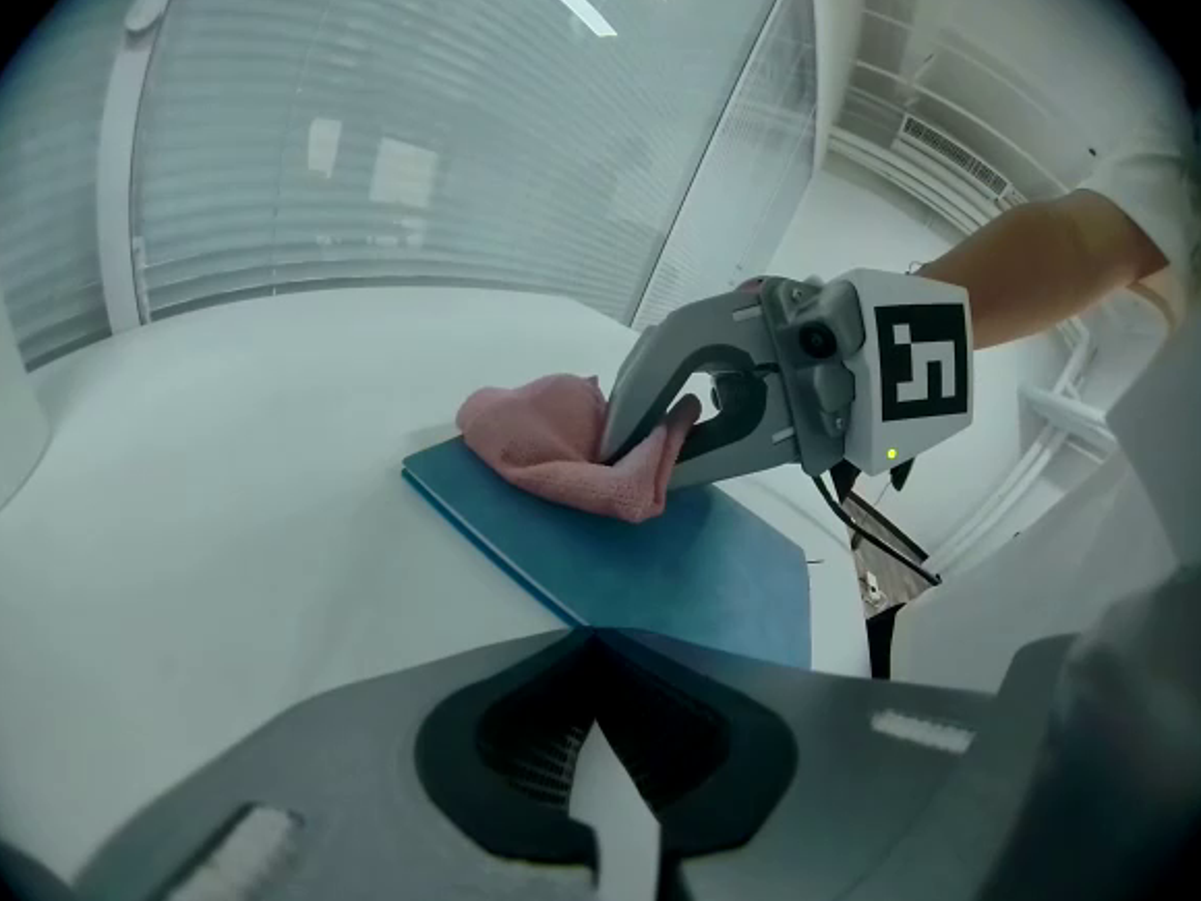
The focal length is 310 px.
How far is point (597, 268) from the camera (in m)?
0.67
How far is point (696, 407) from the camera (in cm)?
16.6
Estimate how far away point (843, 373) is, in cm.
11.9
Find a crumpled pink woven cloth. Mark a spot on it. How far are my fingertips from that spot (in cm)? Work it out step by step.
Where the fingertips would meet: pixel (608, 622), depth ≈ 11.0 cm
Crumpled pink woven cloth: pixel (543, 433), depth ≈ 14.7 cm
Ahead = object depth - fingertip depth = 14.7 - 11.0 = 3.7 cm
Right of the fingertips ≈ -2.8 cm
Down from the fingertips ≈ -7.4 cm
Total distance = √(ahead² + right² + down²) = √(3.7² + (-2.8)² + (-7.4)²) = 8.7 cm
